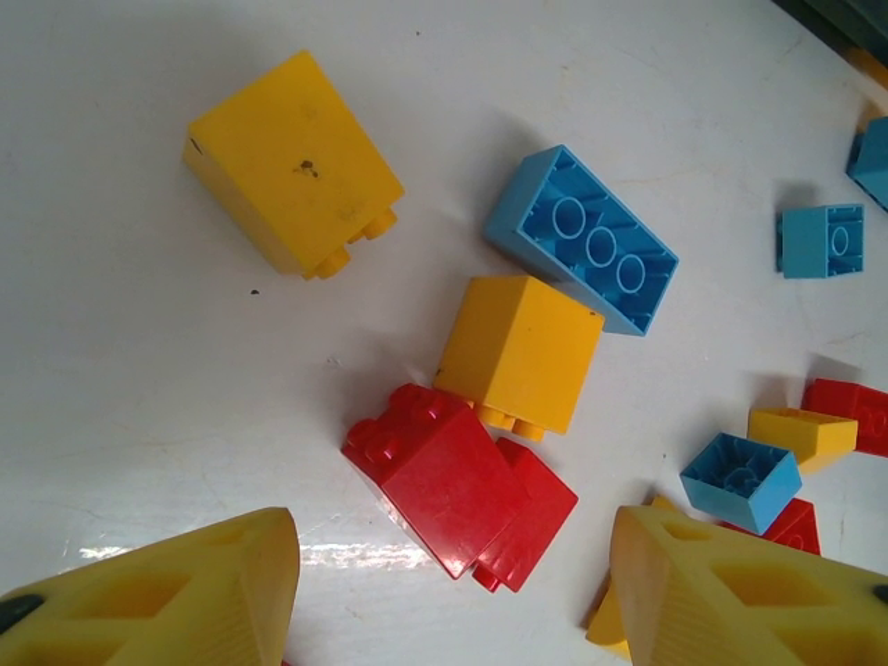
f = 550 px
If the yellow lego @ <282, 151> and the blue lego @ <557, 218> swapped places, would the yellow lego @ <282, 151> end up farther from the camera than it is now? Format: JSON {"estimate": "yes"}
With col = int(2 * x / width), which index would the yellow lego @ <282, 151> get, column 1 or column 0? Format: JSON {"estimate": "column 0"}
If a cursor that belongs on the yellow lego @ <282, 151> sat on the blue lego @ <557, 218> instead, which way would it be off, left or right? Format: JSON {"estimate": "right"}
With depth measured from the camera, does `depth(the yellow lego @ <282, 151>) > depth(the blue lego @ <557, 218>)` hold? Format: JSON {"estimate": "no"}
If objects in the photo were listed from top to bottom, which of the red lego @ <426, 451> or the yellow lego @ <282, 151> would come earlier? Format: JSON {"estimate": "the yellow lego"}
